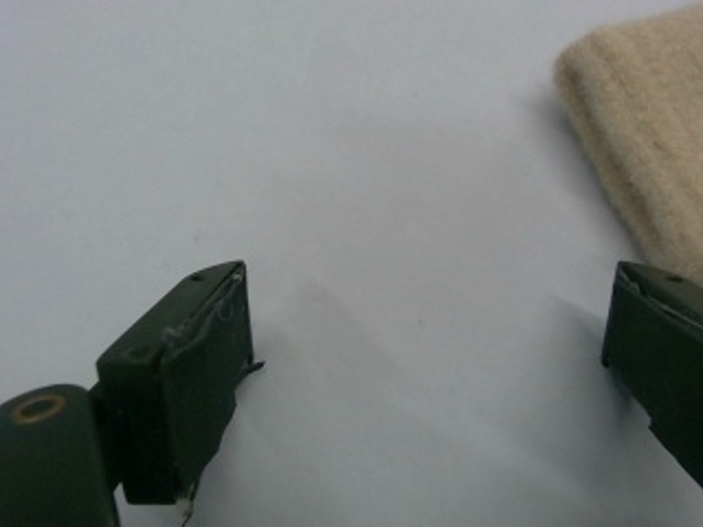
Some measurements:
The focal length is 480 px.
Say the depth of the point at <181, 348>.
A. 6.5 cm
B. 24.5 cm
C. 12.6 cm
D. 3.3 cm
A. 6.5 cm
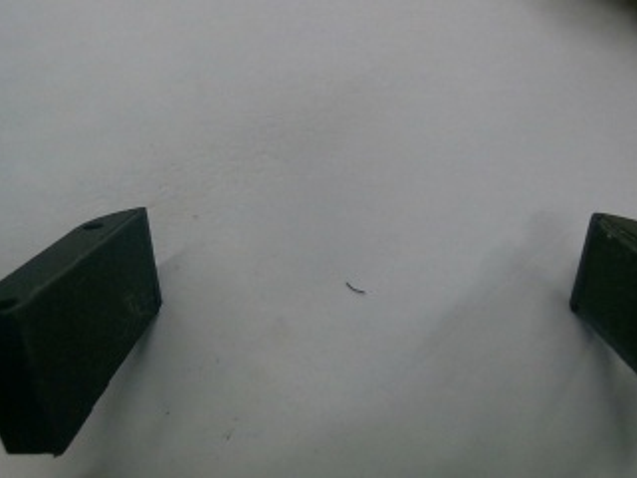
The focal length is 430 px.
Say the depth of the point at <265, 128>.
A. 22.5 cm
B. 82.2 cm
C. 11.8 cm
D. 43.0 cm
C. 11.8 cm
